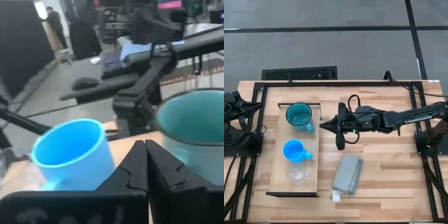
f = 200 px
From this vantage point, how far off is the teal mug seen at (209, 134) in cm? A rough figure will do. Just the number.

26

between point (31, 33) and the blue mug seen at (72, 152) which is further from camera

point (31, 33)

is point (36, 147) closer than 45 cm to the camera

Yep

